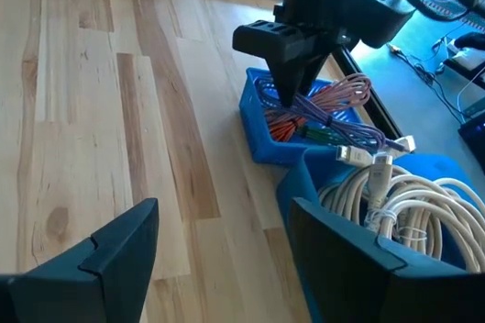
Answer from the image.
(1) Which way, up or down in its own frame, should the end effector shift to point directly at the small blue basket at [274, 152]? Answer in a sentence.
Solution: The gripper should go down.
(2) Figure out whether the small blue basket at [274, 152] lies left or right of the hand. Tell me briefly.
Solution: right
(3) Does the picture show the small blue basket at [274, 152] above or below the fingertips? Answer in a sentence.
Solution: In the picture, the small blue basket at [274, 152] is above the fingertips.
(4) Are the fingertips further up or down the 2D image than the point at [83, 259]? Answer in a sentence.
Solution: The fingertips are further up in the 2D image.
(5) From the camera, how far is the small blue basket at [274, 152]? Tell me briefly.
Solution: 333 millimeters, roughly.
